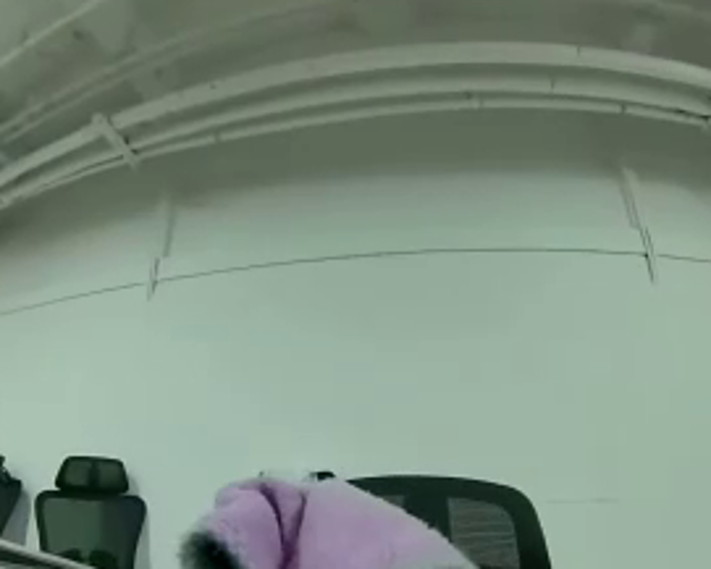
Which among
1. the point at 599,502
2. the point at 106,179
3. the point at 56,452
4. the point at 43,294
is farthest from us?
the point at 106,179

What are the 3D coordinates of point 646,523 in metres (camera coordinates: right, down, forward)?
(1.186, 0.815, 1.224)

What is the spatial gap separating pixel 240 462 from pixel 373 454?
575 mm

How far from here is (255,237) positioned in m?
2.05

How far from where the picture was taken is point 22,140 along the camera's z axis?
2.21 metres

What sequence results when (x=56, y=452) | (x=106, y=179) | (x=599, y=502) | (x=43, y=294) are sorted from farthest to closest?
(x=106, y=179)
(x=43, y=294)
(x=56, y=452)
(x=599, y=502)

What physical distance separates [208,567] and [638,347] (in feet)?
6.32

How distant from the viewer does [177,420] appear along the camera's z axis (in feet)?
5.35

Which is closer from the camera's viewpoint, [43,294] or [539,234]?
[539,234]

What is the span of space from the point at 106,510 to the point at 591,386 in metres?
2.17

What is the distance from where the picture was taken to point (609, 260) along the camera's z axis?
1748 millimetres

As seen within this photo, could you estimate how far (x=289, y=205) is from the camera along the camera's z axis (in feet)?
6.92

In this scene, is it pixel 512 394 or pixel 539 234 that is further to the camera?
pixel 539 234

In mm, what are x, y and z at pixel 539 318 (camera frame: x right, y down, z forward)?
(768, 112, 1660)

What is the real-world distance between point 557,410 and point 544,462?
0.21 metres

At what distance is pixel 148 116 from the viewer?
179.2 cm

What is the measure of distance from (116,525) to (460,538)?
165.5 centimetres

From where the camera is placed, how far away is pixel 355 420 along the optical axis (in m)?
1.54

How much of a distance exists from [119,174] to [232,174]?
89.9 centimetres

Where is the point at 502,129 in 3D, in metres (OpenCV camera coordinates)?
(0.772, -0.838, 2.177)

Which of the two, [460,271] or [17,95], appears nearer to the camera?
[460,271]

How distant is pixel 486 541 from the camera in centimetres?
43.4

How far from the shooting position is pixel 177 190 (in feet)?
7.60
